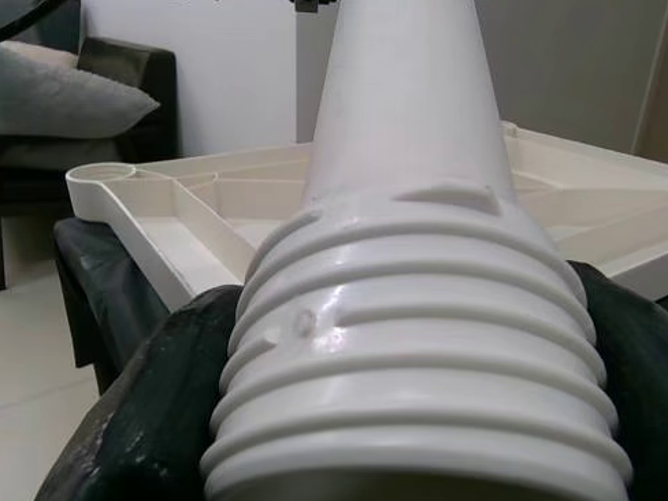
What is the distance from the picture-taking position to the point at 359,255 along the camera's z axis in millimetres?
61

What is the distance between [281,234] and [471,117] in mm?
34

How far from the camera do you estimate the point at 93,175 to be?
0.430 meters

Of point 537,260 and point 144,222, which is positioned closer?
point 537,260

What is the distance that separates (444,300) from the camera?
0.056 m

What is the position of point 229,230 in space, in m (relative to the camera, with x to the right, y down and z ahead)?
(-0.061, -0.012, 0.323)

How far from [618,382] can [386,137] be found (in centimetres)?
4.3

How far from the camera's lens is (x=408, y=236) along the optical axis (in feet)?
0.204

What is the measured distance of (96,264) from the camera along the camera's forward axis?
1.224 ft

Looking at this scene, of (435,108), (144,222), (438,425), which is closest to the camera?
(438,425)

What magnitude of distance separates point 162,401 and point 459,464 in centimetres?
3.3

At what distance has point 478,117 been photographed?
0.082m

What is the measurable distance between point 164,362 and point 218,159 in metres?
0.394

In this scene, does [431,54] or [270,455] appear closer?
[270,455]

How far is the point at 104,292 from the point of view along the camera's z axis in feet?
1.141

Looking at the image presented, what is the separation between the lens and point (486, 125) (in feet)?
0.269

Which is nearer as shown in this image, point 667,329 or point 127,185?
point 667,329

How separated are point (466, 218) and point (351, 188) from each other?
17mm

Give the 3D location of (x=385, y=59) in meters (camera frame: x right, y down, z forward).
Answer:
(0.008, -0.031, 0.088)

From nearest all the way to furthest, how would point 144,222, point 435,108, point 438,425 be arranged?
point 438,425, point 435,108, point 144,222

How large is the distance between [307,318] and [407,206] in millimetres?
18

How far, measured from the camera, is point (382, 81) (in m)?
0.085

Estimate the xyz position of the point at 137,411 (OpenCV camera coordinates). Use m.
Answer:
(-0.022, 0.018, 0.061)
